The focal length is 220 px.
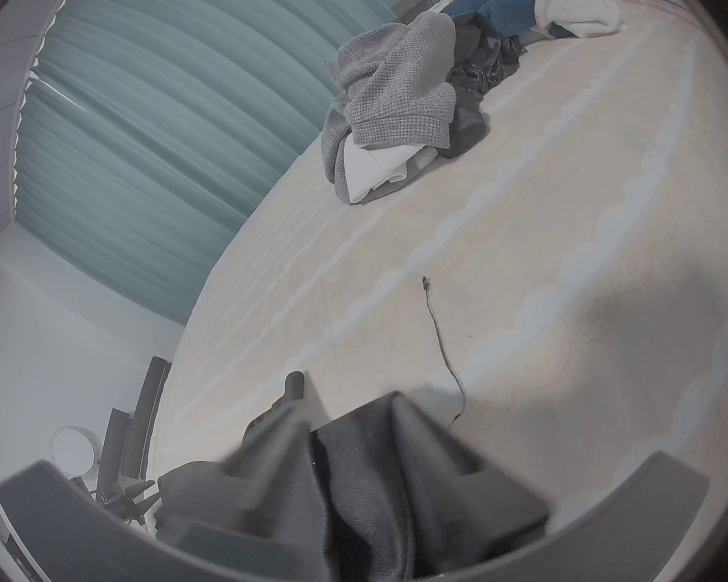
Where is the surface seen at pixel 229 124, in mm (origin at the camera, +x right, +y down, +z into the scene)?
(-761, -972, 951)

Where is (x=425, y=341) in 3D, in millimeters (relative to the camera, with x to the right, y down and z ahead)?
(33, 27, 117)

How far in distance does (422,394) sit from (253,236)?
0.701 metres

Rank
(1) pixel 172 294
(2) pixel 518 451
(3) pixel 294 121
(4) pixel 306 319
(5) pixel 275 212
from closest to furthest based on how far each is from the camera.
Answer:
1. (2) pixel 518 451
2. (4) pixel 306 319
3. (5) pixel 275 212
4. (3) pixel 294 121
5. (1) pixel 172 294

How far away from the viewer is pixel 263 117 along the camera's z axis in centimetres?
98.2

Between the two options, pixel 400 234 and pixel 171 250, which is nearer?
pixel 400 234

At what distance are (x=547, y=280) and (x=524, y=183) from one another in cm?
6.8

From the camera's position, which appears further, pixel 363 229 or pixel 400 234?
pixel 363 229

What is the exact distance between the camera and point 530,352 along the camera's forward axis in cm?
8.1

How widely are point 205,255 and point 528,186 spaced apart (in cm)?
197.8

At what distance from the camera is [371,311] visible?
15.3cm

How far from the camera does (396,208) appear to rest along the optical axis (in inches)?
7.42

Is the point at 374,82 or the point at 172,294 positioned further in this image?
the point at 172,294

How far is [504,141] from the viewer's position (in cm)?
13.6

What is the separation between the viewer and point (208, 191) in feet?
3.897

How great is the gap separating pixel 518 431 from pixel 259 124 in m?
1.530

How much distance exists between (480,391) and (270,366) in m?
0.193

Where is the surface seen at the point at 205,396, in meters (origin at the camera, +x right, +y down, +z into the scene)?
(-0.276, 0.189, 0.314)

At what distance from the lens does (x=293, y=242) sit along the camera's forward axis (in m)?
0.329

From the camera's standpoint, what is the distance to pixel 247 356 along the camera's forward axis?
25.8 centimetres

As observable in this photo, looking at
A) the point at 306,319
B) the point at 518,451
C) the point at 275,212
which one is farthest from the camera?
the point at 275,212

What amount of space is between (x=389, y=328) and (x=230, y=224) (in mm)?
1664

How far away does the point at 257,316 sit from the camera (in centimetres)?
29.4
